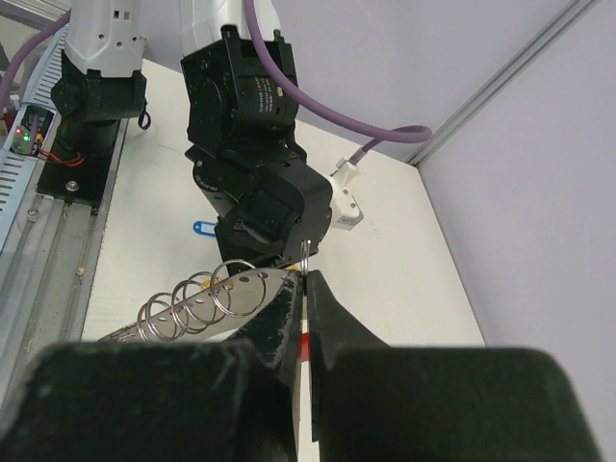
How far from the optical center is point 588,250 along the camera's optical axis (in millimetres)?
653

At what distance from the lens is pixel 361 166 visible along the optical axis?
2.825ft

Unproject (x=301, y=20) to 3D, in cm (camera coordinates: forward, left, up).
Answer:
(71.4, 1.5, 40.9)

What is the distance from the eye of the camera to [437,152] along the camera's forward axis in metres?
1.002

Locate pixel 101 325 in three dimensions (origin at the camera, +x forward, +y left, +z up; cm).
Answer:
(40.2, 22.5, -10.0)

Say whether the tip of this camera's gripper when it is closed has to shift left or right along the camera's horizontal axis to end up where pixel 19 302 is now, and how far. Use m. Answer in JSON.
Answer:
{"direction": "left", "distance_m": 0.292}

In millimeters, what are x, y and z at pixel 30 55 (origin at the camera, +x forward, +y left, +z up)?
(563, 424, 271)

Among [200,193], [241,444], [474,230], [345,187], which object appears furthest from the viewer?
[474,230]

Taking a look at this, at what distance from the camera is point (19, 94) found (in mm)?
503

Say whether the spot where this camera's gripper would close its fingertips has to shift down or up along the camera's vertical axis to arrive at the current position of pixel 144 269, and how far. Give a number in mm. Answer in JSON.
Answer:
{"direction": "down", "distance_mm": 26}

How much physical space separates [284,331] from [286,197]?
189 mm

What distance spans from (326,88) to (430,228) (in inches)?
15.84

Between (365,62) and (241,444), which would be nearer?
(241,444)

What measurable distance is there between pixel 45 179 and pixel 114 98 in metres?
0.136

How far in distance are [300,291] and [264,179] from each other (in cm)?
16.8

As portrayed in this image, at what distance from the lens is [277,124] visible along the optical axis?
0.289 metres

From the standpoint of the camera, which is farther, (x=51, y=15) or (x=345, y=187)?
(x=51, y=15)

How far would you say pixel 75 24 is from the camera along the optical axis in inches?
14.74

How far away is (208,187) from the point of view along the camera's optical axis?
1.018 feet

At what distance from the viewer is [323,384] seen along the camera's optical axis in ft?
0.148

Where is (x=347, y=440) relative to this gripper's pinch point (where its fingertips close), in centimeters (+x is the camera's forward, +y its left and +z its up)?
(-11.2, -0.5, -0.3)

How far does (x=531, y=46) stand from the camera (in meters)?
0.802

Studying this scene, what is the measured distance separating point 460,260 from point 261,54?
29.63 inches

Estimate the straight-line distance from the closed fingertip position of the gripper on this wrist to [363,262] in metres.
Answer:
0.547

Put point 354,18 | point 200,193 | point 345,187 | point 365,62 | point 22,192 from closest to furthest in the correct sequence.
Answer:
point 345,187 → point 22,192 → point 200,193 → point 354,18 → point 365,62

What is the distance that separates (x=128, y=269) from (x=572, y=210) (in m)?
0.751

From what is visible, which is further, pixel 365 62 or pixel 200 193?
pixel 365 62
